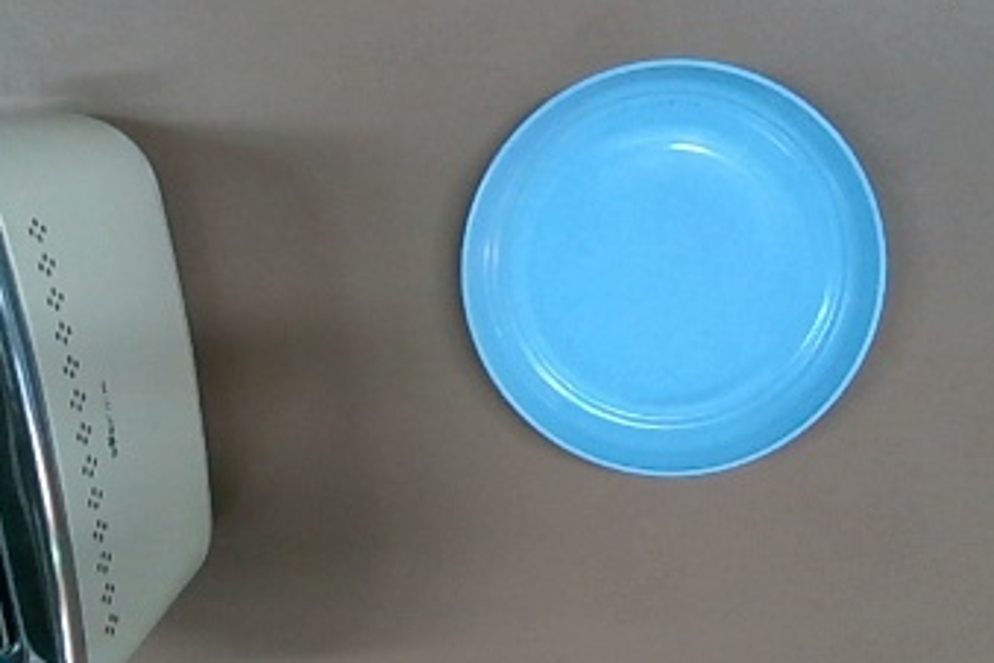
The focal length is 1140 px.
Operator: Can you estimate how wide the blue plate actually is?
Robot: 7.8 in
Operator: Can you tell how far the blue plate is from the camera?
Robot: 21.6 in
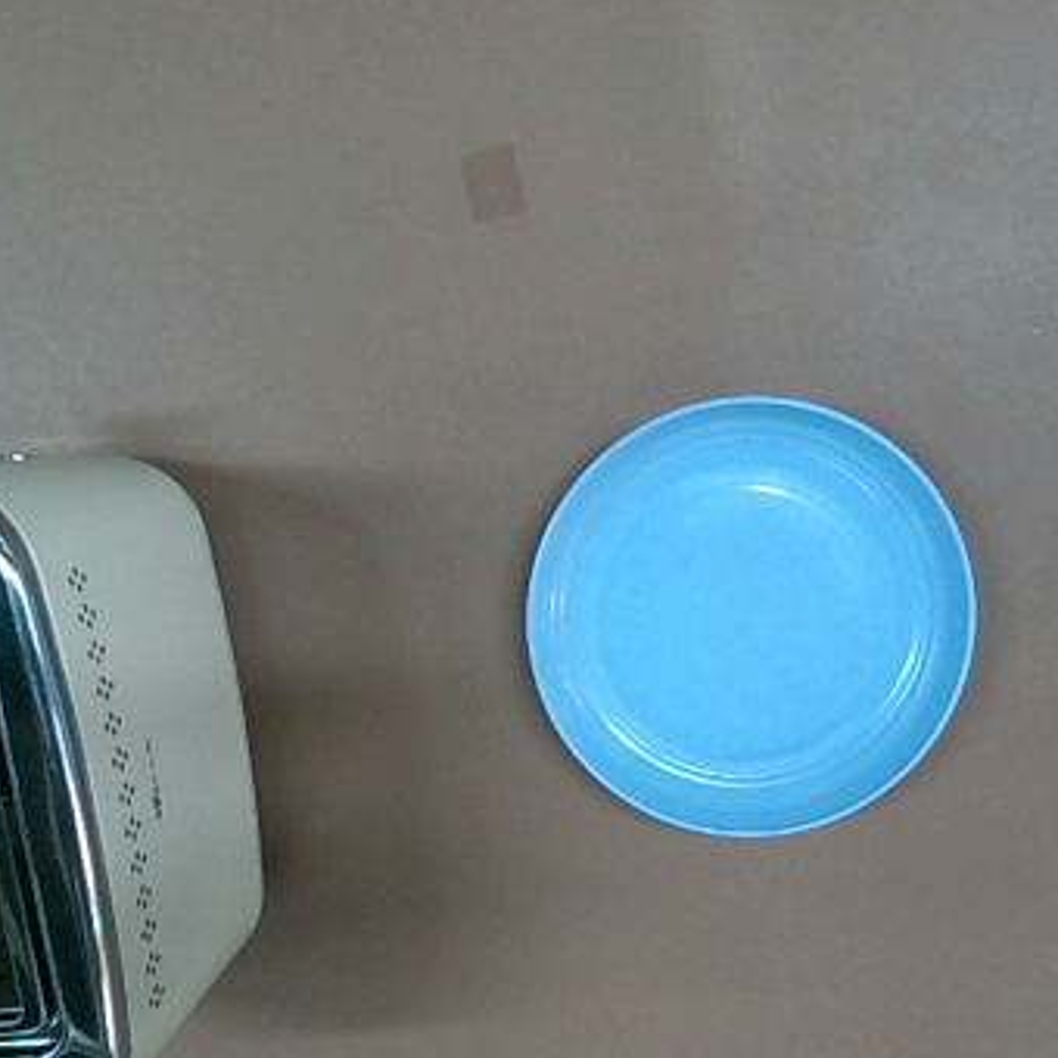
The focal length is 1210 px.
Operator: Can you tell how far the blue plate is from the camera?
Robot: 21.7 in
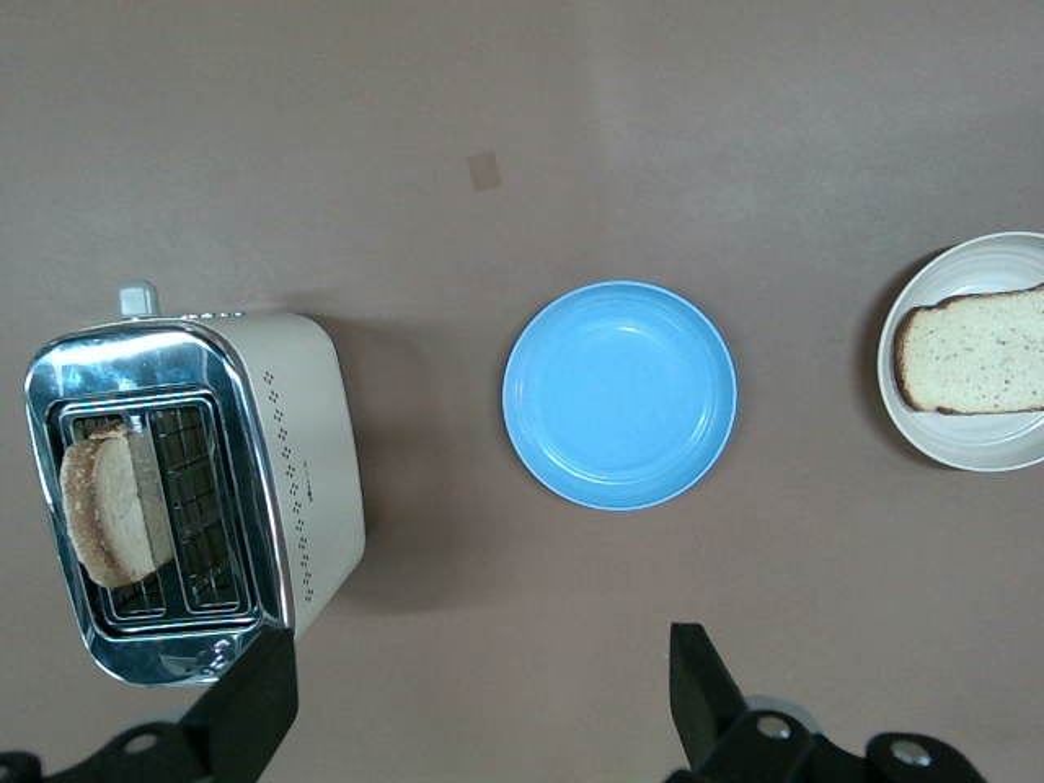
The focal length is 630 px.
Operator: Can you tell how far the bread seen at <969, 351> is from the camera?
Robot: 20.6 in
